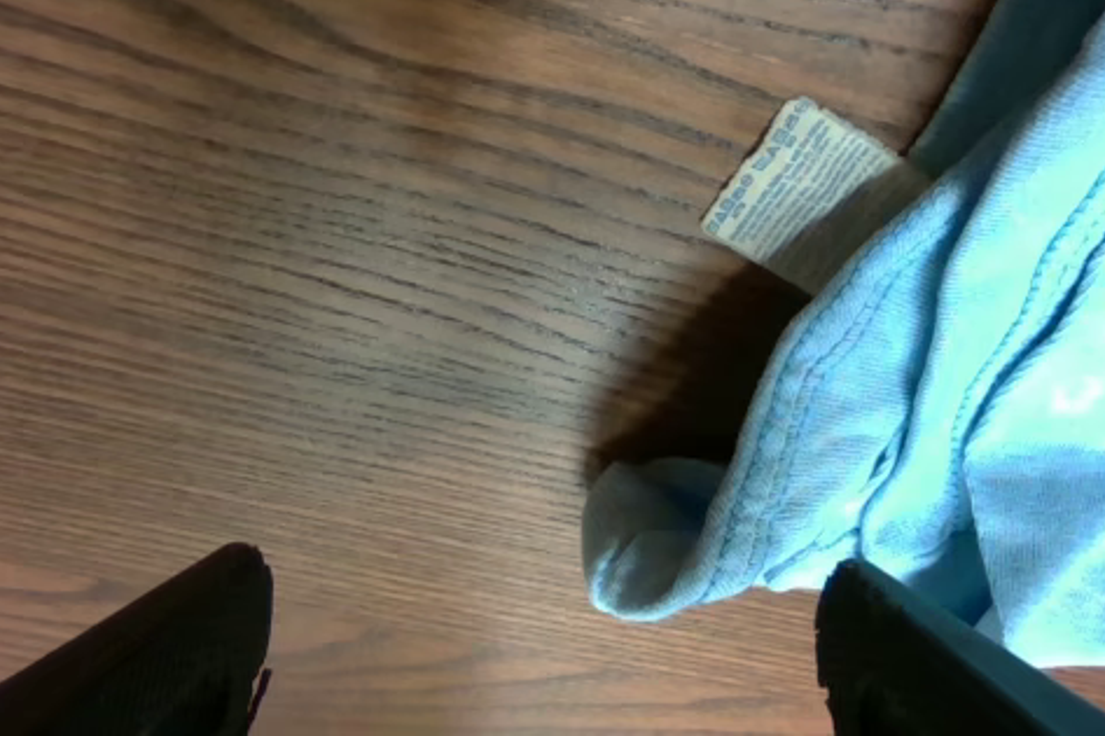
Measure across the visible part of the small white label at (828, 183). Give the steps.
Real span ~ 2.7 cm
Opposite edges: (768, 267), (865, 133)
Span in pixels = sqrt((865 - 768)**2 + (267 - 133)**2) = 165 px
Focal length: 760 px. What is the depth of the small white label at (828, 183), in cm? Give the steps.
Distance = focal length * real span / span in pixels = 760 * 2.7 / 165 = 12.4 cm
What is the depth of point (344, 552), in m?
0.181
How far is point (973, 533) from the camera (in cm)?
15.4
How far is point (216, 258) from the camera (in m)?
0.135
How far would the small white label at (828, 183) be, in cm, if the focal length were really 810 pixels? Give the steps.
Distance = focal length * real span / span in pixels = 810 * 2.7 / 165 = 13.3 cm
